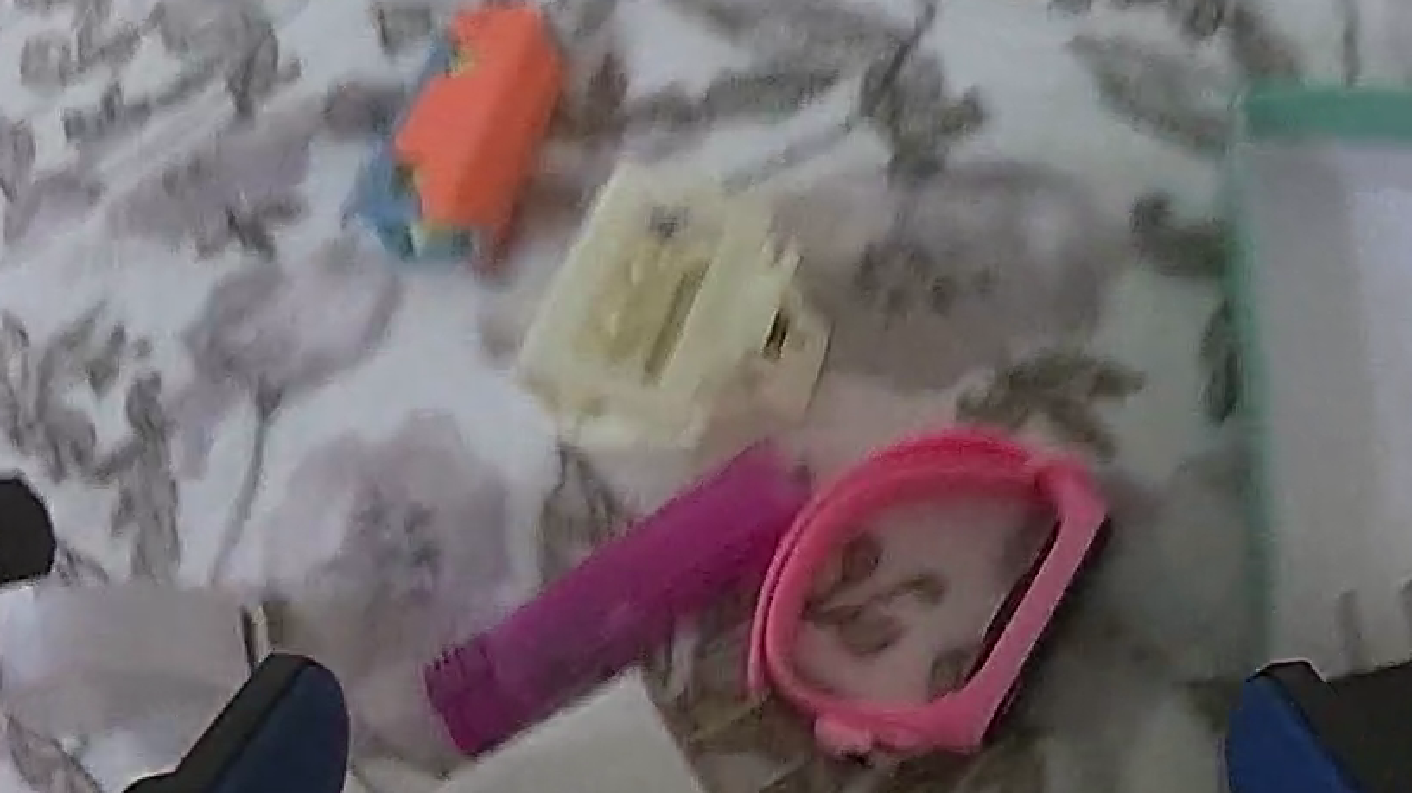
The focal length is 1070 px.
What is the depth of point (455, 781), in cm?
15.9
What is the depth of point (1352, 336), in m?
0.191
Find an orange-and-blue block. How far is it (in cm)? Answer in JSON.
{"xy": [476, 135], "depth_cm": 23.9}
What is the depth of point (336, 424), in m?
0.231
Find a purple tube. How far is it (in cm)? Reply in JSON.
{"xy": [614, 596], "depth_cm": 18.9}
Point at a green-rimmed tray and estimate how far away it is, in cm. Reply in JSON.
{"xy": [1262, 380], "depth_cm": 17.6}
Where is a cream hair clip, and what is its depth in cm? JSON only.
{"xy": [674, 320], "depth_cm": 20.0}
